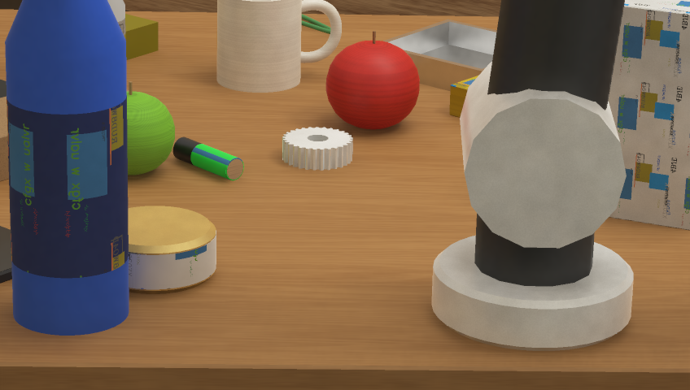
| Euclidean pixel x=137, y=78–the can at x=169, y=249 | 49 centimetres |
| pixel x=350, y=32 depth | 213 centimetres |
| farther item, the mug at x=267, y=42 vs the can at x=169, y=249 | The mug |
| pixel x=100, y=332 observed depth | 145 centimetres |
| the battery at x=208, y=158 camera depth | 174 centimetres |
